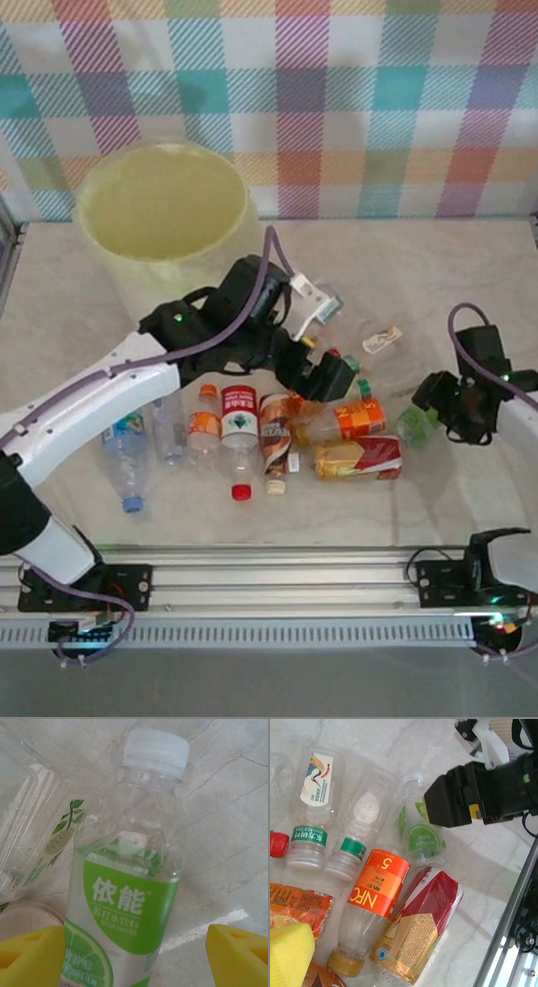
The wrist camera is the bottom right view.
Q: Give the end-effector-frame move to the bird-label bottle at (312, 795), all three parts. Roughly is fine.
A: 14 cm to the left / 1 cm up / 21 cm forward
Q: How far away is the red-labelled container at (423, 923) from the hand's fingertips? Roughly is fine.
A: about 19 cm
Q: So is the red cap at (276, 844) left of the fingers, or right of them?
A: left
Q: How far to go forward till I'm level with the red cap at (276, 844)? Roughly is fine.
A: about 17 cm
